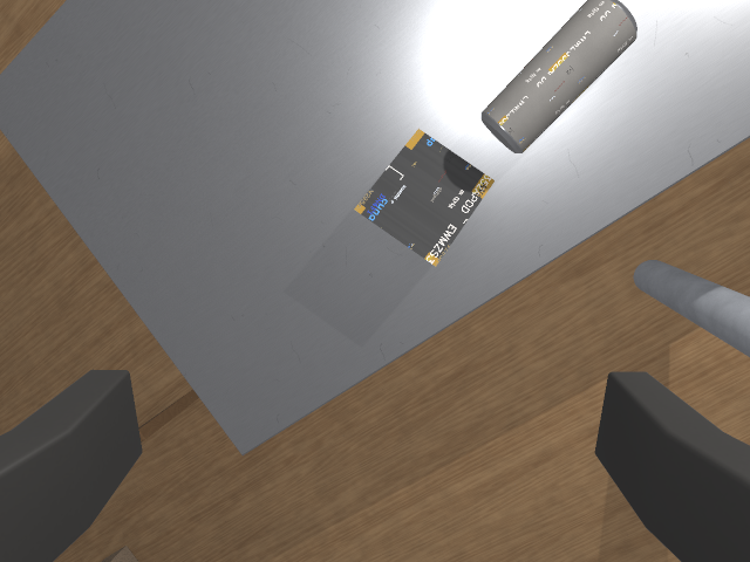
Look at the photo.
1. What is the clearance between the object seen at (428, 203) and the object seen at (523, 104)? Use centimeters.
3.2
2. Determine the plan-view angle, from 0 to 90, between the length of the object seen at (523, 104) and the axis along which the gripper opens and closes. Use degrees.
47
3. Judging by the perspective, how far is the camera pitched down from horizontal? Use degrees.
74
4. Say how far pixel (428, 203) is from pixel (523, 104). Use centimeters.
11.8
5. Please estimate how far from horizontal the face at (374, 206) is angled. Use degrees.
34
